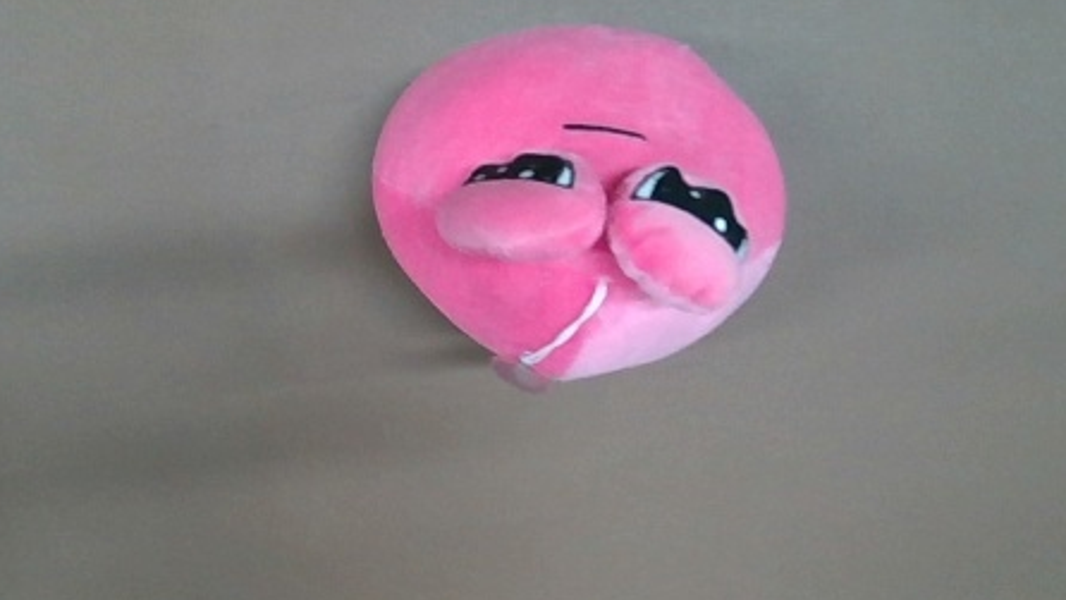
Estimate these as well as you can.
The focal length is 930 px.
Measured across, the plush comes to 16.4 cm.
